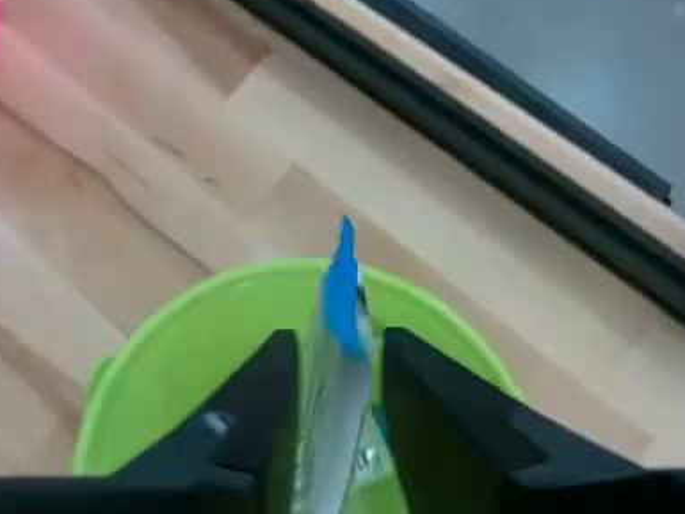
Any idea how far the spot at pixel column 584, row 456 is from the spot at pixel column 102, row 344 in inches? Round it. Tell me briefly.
Close to 11 inches.
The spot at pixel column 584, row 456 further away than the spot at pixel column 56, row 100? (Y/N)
N
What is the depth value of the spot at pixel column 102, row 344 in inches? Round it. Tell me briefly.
About 12 inches from the camera.
